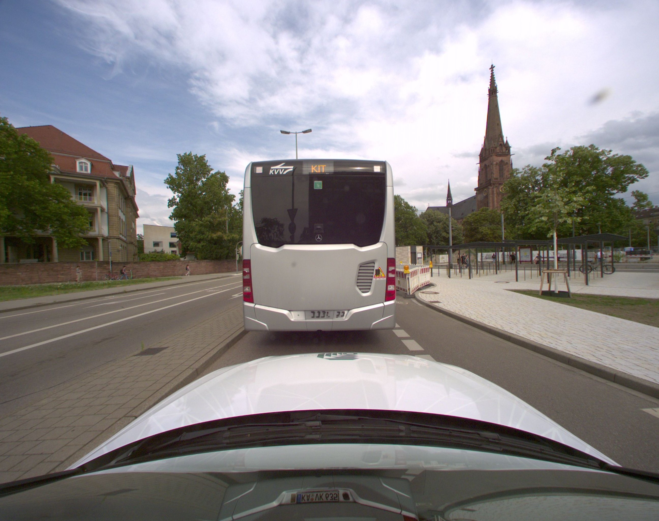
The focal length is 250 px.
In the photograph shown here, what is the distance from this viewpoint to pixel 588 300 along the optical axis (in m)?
9.24

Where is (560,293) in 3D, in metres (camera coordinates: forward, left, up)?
(9.79, -9.02, -1.35)

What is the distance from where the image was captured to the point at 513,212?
166 ft

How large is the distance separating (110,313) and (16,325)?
7.60 ft

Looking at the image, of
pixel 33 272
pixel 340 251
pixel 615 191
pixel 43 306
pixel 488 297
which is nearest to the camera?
pixel 340 251

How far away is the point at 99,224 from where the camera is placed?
119 feet

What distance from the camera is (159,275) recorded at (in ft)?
110

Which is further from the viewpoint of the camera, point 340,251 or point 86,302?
point 86,302

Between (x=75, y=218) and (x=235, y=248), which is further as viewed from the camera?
(x=235, y=248)

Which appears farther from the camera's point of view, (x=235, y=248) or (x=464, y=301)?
(x=235, y=248)

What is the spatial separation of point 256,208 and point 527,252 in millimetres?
38646

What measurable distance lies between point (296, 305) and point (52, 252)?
166 feet

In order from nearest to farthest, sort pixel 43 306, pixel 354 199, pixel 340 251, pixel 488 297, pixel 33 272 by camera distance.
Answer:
pixel 354 199
pixel 340 251
pixel 488 297
pixel 43 306
pixel 33 272

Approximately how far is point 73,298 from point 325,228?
58.7 feet

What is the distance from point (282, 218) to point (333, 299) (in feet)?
4.97

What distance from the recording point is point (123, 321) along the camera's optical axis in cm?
718

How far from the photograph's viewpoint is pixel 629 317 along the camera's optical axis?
6030 millimetres

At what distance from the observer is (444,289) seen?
1131 centimetres

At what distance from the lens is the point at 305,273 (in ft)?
12.9

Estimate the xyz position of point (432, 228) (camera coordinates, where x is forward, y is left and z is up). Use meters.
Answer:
(73.86, -29.52, 9.17)

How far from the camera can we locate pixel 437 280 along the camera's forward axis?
15836mm

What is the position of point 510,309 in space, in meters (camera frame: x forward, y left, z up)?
(6.77, -4.85, -1.38)

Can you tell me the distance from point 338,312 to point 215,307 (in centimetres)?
633
